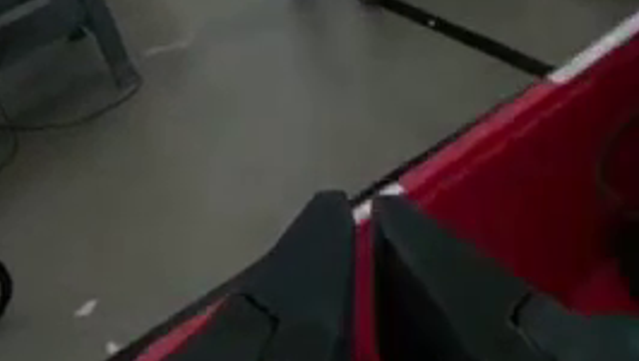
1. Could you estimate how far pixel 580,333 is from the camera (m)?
about 0.07 m
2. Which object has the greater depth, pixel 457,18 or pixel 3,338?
pixel 457,18
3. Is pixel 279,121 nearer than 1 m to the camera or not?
no
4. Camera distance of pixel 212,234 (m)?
about 2.22 m
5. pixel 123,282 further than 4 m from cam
no
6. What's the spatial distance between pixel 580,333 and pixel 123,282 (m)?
about 2.16 m
